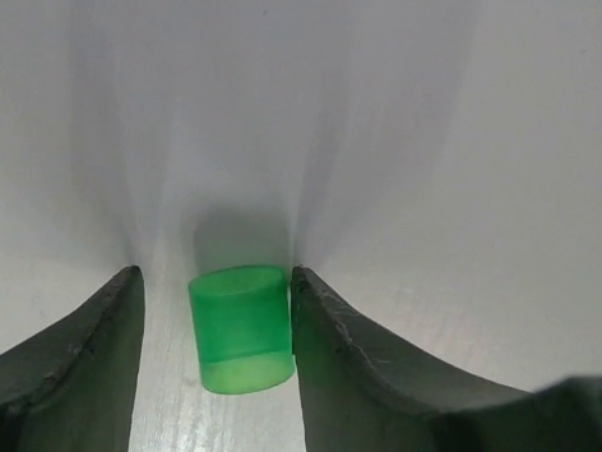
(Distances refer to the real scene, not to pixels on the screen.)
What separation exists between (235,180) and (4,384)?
8.2 cm

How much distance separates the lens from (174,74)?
5.06 inches

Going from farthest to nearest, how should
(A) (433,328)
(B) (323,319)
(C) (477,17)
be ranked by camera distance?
(A) (433,328)
(C) (477,17)
(B) (323,319)

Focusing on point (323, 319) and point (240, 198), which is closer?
point (323, 319)

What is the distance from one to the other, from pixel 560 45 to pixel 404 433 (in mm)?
112

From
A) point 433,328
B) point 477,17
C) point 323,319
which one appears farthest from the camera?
point 433,328

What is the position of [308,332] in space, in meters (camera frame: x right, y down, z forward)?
(0.001, 0.023, 0.120)

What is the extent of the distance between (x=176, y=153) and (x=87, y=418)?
72 mm

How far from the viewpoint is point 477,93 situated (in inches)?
5.48

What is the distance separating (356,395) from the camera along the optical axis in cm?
7.9

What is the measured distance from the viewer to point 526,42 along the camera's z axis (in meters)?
0.136

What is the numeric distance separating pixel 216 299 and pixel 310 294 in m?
0.029

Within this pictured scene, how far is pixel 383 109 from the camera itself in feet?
0.453

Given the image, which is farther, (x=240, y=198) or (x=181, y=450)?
(x=181, y=450)

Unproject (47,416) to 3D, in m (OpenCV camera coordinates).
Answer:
(-0.032, 0.024, 0.065)

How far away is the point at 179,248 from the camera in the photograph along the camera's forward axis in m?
0.147

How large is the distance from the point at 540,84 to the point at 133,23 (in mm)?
98

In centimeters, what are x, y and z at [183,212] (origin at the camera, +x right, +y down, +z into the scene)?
(-3.2, -0.4, 14.3)

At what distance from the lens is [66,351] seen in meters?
0.085

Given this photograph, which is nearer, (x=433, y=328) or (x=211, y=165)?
(x=211, y=165)

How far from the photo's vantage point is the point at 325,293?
12.5 centimetres

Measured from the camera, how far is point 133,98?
13.0 centimetres

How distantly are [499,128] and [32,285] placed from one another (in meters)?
0.131
